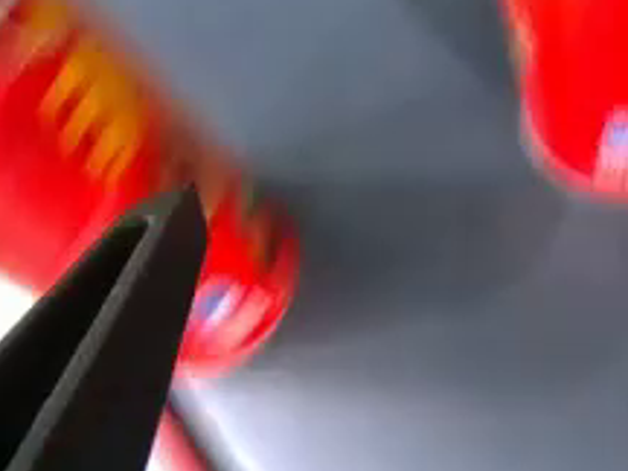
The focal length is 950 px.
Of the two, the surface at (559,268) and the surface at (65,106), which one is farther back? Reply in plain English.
In terms of distance to the camera, between the surface at (559,268) and the surface at (65,106) the larger belongs to the surface at (559,268).
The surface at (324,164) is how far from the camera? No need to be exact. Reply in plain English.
By my estimate, the surface at (324,164) is 31 cm from the camera.
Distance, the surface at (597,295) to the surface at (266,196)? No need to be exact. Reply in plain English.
The actual distance between the surface at (597,295) and the surface at (266,196) is close to 11 cm.
